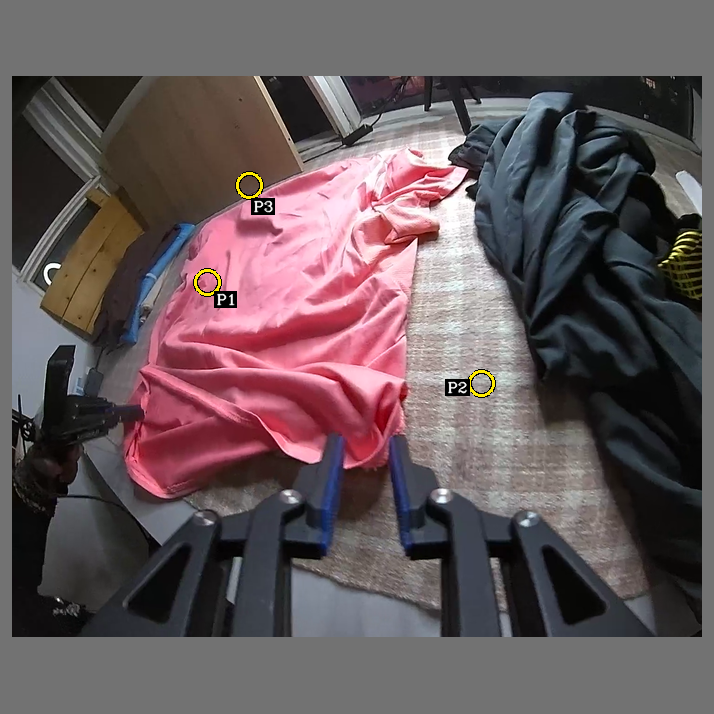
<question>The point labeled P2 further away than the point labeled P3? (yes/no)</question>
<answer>No.</answer>
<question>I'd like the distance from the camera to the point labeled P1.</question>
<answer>37.0 cm.</answer>
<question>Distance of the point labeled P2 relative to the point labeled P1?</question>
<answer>38.0 cm.</answer>
